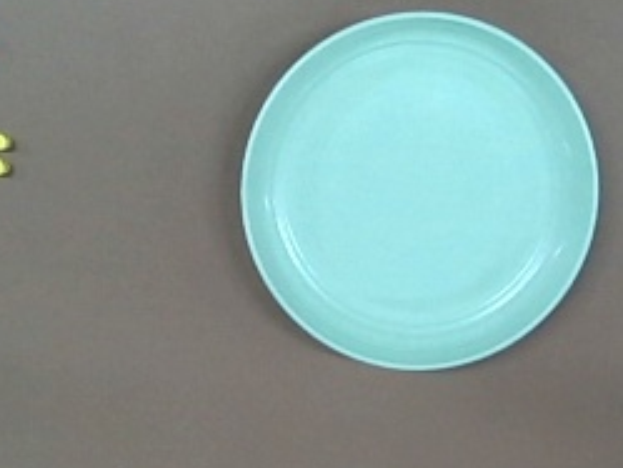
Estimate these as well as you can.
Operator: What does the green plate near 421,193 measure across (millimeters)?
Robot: 200
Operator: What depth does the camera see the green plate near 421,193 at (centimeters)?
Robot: 55.9
